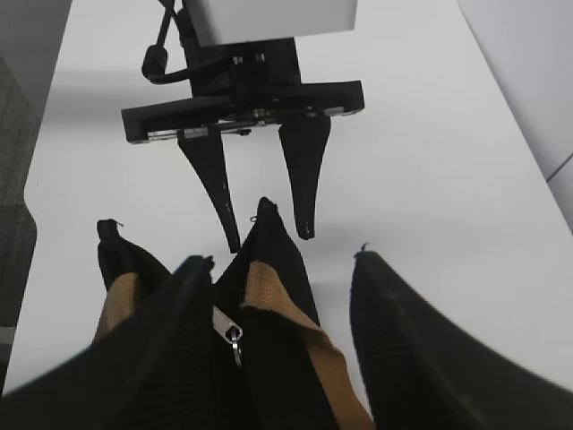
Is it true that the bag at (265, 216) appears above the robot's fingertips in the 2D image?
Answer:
Yes
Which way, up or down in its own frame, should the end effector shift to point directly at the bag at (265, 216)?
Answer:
Down
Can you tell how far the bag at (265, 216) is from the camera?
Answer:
Approximately 25.8 centimeters
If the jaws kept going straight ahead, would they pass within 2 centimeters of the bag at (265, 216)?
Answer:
No
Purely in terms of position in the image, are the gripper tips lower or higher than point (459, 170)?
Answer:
Lower
